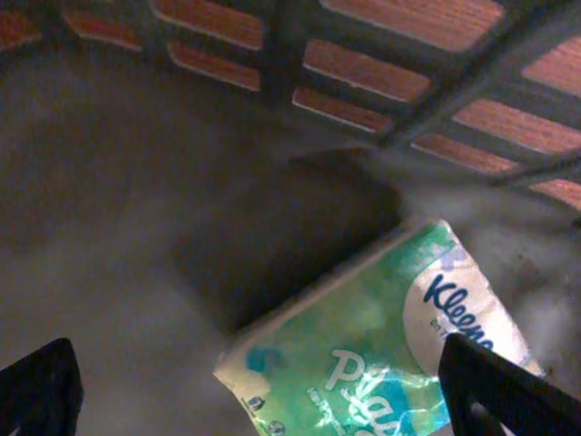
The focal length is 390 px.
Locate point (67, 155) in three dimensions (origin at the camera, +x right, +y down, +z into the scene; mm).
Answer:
(-85, -24, 143)

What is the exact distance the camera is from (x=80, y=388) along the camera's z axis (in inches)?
3.78

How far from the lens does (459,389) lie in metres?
0.089

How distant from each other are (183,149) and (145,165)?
0.015 meters

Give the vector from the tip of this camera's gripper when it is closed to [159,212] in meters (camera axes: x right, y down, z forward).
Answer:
(-0.042, -0.036, 0.050)

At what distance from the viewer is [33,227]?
0.467 ft

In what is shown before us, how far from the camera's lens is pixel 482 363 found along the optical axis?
0.082m

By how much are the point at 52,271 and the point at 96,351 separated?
35 mm

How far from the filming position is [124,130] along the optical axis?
14.4 centimetres

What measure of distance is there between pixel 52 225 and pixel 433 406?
14.2 cm

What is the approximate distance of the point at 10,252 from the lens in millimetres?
142

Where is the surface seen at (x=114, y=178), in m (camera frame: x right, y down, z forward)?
(-0.067, -0.015, 0.144)

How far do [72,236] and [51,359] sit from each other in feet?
0.246

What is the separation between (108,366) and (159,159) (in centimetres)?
8.1

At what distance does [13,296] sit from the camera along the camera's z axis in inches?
5.63

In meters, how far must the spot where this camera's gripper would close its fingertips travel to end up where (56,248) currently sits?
0.097

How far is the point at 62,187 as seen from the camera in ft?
0.468

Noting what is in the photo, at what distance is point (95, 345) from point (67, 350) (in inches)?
2.53

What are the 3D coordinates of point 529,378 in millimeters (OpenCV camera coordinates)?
(44, 29, 75)

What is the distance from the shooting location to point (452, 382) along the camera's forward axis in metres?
0.092
